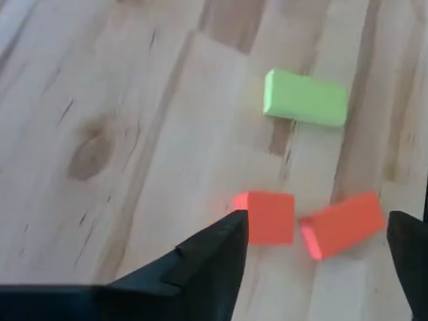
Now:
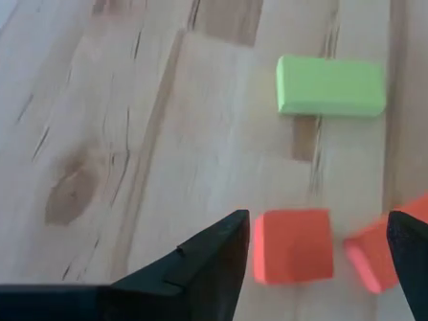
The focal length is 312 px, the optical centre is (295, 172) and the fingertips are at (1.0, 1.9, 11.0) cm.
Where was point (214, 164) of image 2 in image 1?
[208, 148]
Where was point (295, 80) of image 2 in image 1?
[280, 91]
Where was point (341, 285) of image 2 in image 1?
[293, 251]
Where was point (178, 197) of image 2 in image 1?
[177, 172]
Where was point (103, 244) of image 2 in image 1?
[114, 201]
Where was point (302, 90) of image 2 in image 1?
[284, 100]
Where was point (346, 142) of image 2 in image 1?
[311, 144]
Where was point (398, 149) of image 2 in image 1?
[349, 155]
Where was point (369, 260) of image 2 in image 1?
[316, 235]
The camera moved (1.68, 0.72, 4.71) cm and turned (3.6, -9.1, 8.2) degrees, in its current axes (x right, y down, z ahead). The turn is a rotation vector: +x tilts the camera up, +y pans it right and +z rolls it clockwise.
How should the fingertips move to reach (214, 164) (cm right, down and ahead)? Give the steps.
Match in image 1: (208, 148)
Lens distortion: small
Without the rotation = (208, 148) rotated by (-3.6, 9.1, -8.2) degrees = (258, 177)
Parallax in x = 258 - 214 = 44 px
Pixels from centre = 258 - 295 = -37 px
Depth = (focal length * move right - pixels from centre * move ahead) / parallax = (312 * 1.68 - (-37) * 4.71) / 44 = (524.16 - (-174.27)) / 44 = 698.43 / 44 = 15.9 cm
Right of the camera = (x - centre x) * depth / focal length = (214 - 295) * 15.9 / 312 = -4.1 cm
Down from the camera = (y - centre y) * depth / focal length = (164 - 172) * 15.9 / 312 = -0.4 cm
From the fingertips = (right, down, depth) - fingertips = (-4.1, -0.4, 15.9) - (1.0, 1.9, 11.0) = (-5.1, -2.3, 4.9) cm
Is that point where the fingertips would close? no
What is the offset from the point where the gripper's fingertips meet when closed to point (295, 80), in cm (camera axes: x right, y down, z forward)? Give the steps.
Match in image 1: (280, 91)
Lens distortion: small
Without the rotation = (280, 91) rotated by (-3.6, 9.1, -8.2) degrees = (319, 111)
Parallax in y = 111 - 80 = 31 px
Pixels from centre = 111 - 172 = -61 px
Depth = (focal length * move down - pixels from centre * move ahead) / parallax = (312 * 0.72 - (-61) * 4.71) / 31 = (224.64 - (-287.31)) / 31 = 511.95 / 31 = 16.5 cm
Right of the camera = (x - centre x) * depth / focal length = (295 - 295) * 16.5 / 312 = 0.0 cm
Down from the camera = (y - centre y) * depth / focal length = (80 - 172) * 16.5 / 312 = -4.9 cm
From the fingertips = (right, down, depth) - fingertips = (0.0, -4.9, 16.5) - (1.0, 1.9, 11.0) = (-1.0, -6.8, 5.5) cm
Is that point where the fingertips would close? no
